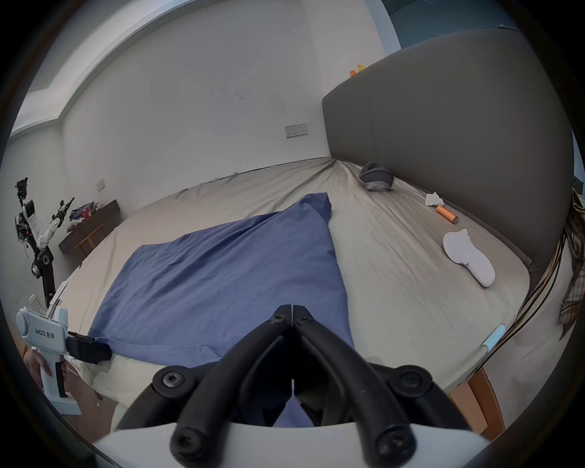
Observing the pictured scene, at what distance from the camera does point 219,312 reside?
0.757 ft

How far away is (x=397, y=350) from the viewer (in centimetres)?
14.4

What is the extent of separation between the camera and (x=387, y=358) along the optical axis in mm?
141

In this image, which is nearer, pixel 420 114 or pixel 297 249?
pixel 297 249

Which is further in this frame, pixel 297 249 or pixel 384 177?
pixel 384 177

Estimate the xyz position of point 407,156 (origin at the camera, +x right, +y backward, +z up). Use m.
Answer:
(0.399, -0.476, 0.268)

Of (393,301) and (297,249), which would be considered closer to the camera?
(393,301)

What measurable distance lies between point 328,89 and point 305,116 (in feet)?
0.951

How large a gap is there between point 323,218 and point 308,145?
113.4cm

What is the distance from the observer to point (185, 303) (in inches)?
9.87

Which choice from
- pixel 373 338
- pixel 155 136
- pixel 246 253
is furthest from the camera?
pixel 155 136

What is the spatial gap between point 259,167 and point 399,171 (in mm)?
1091

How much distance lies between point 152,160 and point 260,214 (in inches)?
57.13

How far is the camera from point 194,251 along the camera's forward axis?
38.9 centimetres

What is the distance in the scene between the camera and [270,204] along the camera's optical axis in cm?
56.9

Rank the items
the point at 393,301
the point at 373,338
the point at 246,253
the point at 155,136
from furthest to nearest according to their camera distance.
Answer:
1. the point at 155,136
2. the point at 246,253
3. the point at 393,301
4. the point at 373,338

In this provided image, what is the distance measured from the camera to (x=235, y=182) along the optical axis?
1048 mm

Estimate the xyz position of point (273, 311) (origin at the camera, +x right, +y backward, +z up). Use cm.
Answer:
(-2.5, -21.7, -10.4)

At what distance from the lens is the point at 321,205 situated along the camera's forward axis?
404mm

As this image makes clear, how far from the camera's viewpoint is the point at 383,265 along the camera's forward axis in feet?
0.843

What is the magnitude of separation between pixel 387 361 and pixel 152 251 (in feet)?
2.146

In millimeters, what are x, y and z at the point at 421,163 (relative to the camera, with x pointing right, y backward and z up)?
(411, -425, 225)

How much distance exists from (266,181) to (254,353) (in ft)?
2.867
